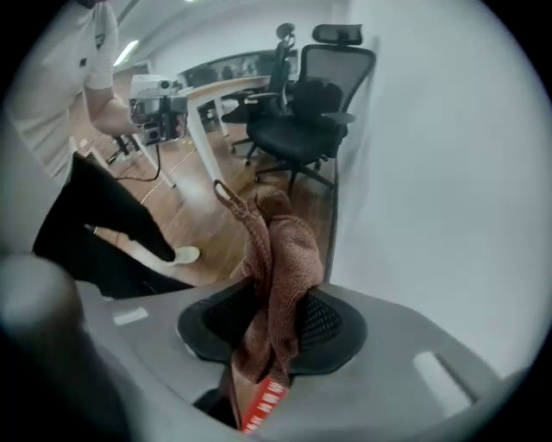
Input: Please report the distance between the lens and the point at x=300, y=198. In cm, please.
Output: Around 89 cm
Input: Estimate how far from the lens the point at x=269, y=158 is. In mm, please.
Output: Around 1054 mm
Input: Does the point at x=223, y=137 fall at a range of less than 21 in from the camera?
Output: No
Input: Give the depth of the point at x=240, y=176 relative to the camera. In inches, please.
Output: Around 38 in
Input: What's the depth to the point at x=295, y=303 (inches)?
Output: Around 3 in
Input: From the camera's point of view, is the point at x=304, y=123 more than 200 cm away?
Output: No
